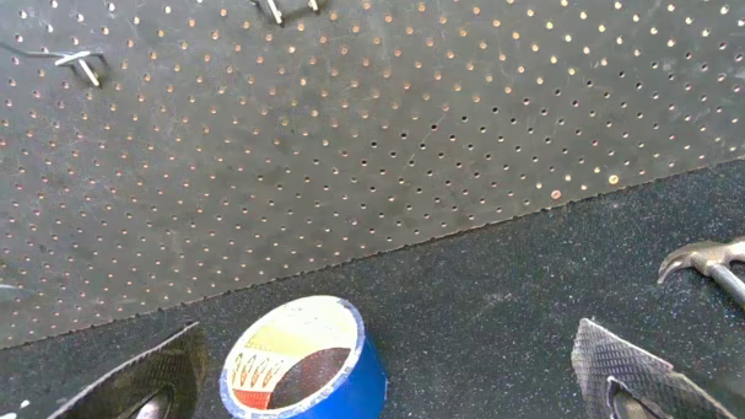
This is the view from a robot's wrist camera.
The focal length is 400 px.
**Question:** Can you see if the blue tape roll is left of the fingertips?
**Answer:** Yes

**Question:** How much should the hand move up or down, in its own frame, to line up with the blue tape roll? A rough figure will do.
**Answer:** 12 cm down

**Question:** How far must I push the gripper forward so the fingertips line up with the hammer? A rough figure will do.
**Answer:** 14 cm

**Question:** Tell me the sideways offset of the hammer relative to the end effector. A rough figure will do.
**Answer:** 20 cm right

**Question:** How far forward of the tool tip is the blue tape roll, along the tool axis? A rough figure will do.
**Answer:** 7 cm

